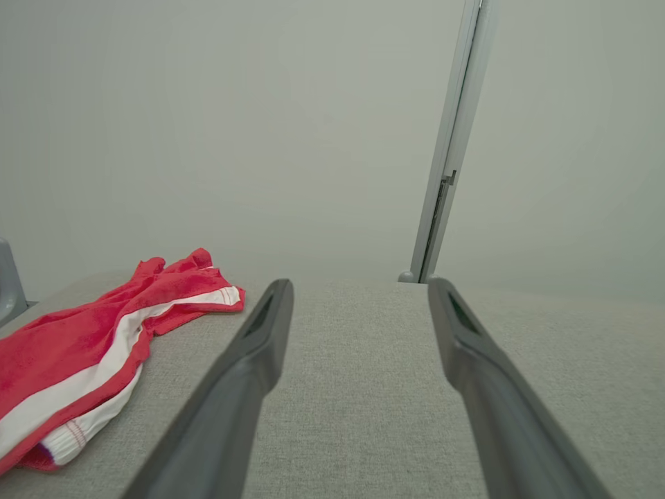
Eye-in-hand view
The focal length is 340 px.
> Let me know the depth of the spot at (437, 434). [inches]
About 9.4 inches from the camera.
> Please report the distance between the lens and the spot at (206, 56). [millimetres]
Depth: 685 millimetres.
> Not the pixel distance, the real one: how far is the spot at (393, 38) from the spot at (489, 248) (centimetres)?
About 52.0 centimetres apart.
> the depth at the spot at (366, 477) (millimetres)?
About 209 millimetres from the camera.
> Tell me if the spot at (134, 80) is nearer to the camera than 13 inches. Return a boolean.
false
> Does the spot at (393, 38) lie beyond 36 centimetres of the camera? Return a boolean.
true
